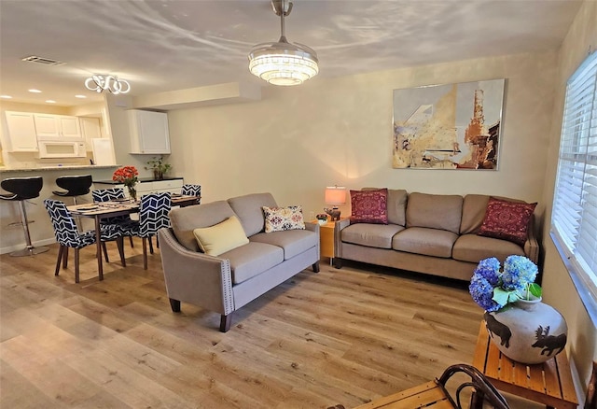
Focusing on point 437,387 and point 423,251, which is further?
point 423,251

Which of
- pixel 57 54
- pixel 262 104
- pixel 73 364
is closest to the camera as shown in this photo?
pixel 73 364

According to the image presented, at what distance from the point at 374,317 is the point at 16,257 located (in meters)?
4.91

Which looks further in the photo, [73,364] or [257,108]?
[257,108]

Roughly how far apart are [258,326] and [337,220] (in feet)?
5.88

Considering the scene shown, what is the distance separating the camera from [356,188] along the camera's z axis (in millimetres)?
4531

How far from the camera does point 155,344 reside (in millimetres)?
2420

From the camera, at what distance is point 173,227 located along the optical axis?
2.87 meters

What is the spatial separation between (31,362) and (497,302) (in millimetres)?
2931

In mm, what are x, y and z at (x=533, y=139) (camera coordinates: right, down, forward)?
(2473, -683, 3414)

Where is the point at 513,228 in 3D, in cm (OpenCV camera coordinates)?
(205, 23, 309)

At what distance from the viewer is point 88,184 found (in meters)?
4.96

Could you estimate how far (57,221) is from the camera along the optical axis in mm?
3594

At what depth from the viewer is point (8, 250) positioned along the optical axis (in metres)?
4.76

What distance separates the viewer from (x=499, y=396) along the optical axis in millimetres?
1066

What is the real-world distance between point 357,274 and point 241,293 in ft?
5.06

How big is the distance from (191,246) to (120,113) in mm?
4206

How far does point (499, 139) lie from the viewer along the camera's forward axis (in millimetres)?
3547

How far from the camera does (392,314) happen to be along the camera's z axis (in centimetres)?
278

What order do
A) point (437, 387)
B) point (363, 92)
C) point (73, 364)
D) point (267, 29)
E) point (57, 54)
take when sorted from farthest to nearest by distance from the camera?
point (363, 92)
point (57, 54)
point (267, 29)
point (73, 364)
point (437, 387)

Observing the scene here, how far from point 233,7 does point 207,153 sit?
3941 mm

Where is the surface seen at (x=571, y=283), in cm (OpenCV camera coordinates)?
(153, 44, 181)

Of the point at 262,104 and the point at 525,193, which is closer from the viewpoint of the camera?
the point at 525,193
